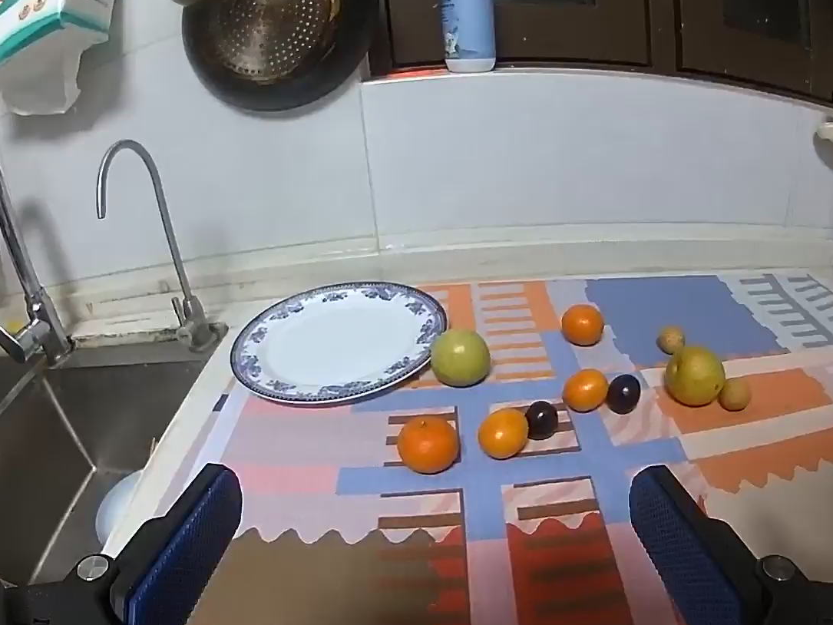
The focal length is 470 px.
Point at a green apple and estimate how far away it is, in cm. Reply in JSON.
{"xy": [460, 351], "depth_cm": 37.9}
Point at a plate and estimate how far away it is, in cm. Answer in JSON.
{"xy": [332, 344], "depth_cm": 46.7}
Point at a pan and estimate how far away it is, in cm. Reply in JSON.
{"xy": [276, 43], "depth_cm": 39.9}
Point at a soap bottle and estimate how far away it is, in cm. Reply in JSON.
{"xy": [468, 29], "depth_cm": 43.9}
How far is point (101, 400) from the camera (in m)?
0.526
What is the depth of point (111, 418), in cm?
54.1
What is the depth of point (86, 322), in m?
0.583
